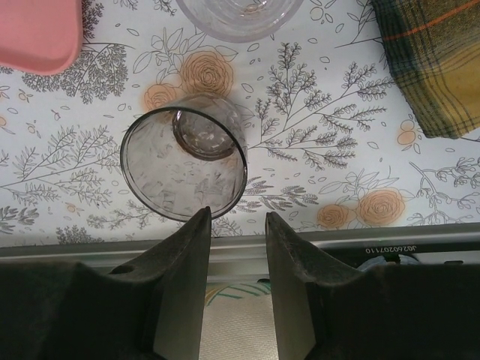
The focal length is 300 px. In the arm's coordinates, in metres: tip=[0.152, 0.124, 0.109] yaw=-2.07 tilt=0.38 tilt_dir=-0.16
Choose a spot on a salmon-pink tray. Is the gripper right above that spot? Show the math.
Salmon-pink tray: at (40, 30)
Going straight down, the gripper lands at: (244, 192)
Offset right in the picture ≈ -0.155 m
Offset up in the picture ≈ 0.080 m
Picture right, in the arm's axes = (cos(yaw), sin(yaw)) = (cos(-2.07), sin(-2.07)) = (-0.479, -0.878)
Picture up, in the arm's axes = (-sin(yaw), cos(yaw)) = (0.878, -0.479)
Move = offset right × picture right + offset up × picture up = -0.155 × (-0.479, -0.878) + 0.080 × (0.878, -0.479) = (0.144, 0.098) m
New position = tip + move = (0.152, 0.124) + (0.144, 0.098) = (0.296, 0.222) m
Distance to move = √(0.144² + 0.098²) = 0.174 m
Lined up (within 0.02 m)? 0.174 ≥ 0.02, so no
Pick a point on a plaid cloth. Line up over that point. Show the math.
Plaid cloth: at (430, 37)
Going straight down, the gripper lands at: (244, 192)
Offset right in the picture ≈ 0.099 m
Offset up in the picture ≈ 0.079 m
Picture right, in the arm's axes = (cos(yaw), sin(yaw)) = (cos(-2.07), sin(-2.07)) = (-0.479, -0.878)
Picture up, in the arm's axes = (-sin(yaw), cos(yaw)) = (0.878, -0.479)
Move = offset right × picture right + offset up × picture up = 0.099 × (-0.479, -0.878) + 0.079 × (0.878, -0.479) = (0.022, -0.125) m
New position = tip + move = (0.152, 0.124) + (0.022, -0.125) = (0.174, -0.001) m
Distance to move = √(0.022² + (-0.125)²) = 0.127 m
Already lined up (within 0.02 m)? 0.127 ≥ 0.02, so no
